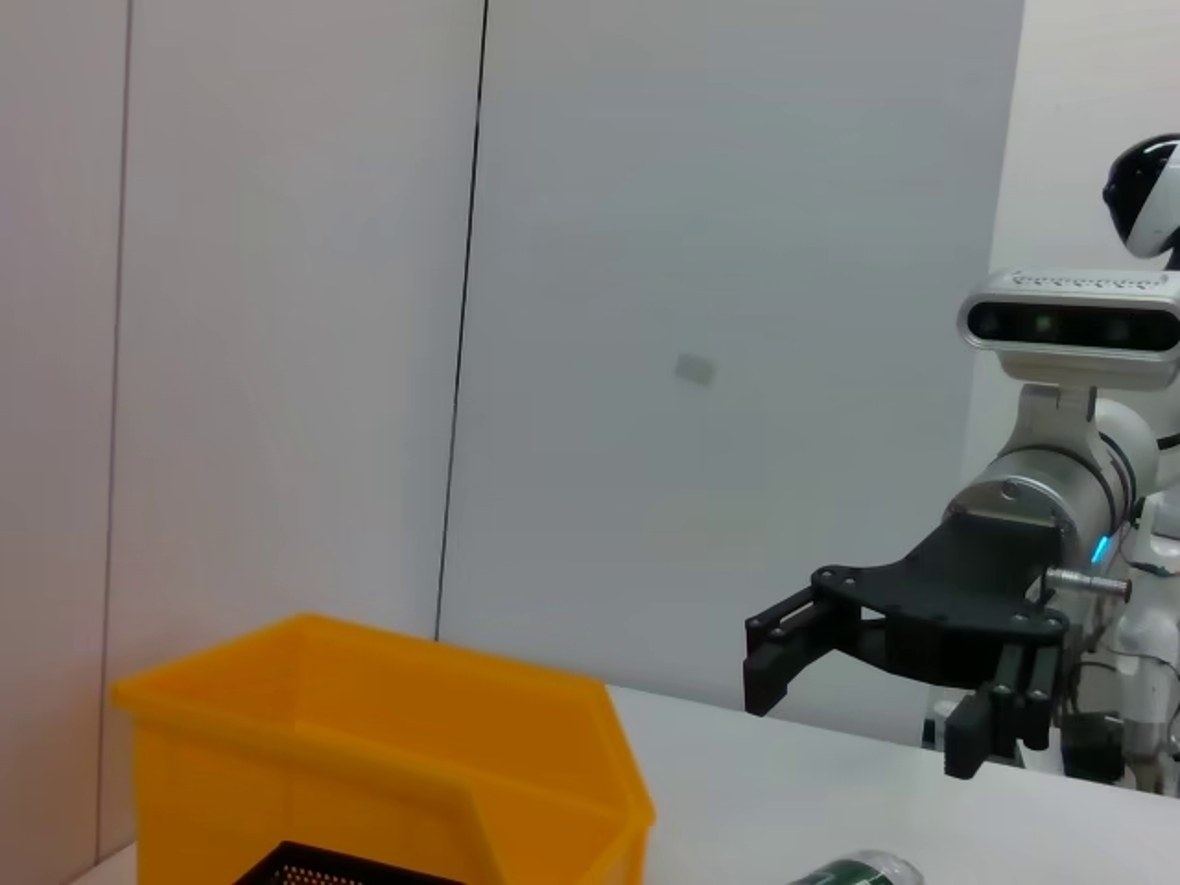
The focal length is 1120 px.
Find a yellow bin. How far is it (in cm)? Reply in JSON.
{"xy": [382, 788], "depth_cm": 45.1}
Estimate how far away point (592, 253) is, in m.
0.88
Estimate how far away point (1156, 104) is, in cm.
232.1
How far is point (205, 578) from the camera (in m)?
0.63
